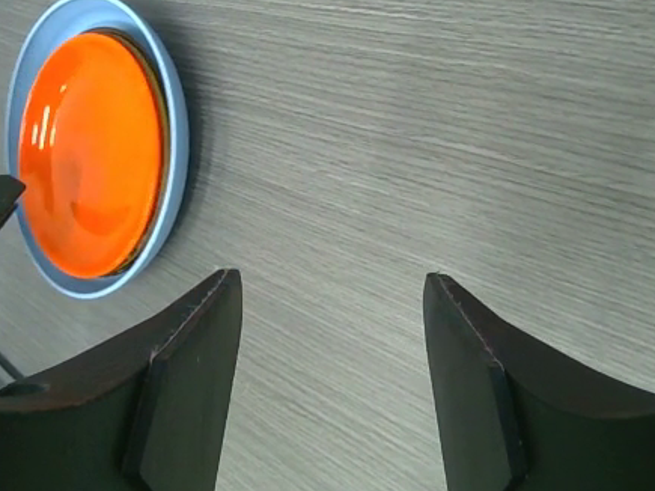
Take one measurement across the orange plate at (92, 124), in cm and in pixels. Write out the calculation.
True size ≈ 15.3 cm
Edges: (91, 32), (91, 277)
Size in the image = 277 - 32 = 245 px
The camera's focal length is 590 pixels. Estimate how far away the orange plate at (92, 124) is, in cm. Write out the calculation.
Depth = focal length * true size / size in the image = 590 * 15.3 / 245 = 36.8 cm
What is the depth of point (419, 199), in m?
0.267
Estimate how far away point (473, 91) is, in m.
0.249
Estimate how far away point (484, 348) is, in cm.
9.3
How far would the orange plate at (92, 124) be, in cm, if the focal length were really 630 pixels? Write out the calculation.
Depth = focal length * true size / size in the image = 630 * 15.3 / 245 = 39.3 cm
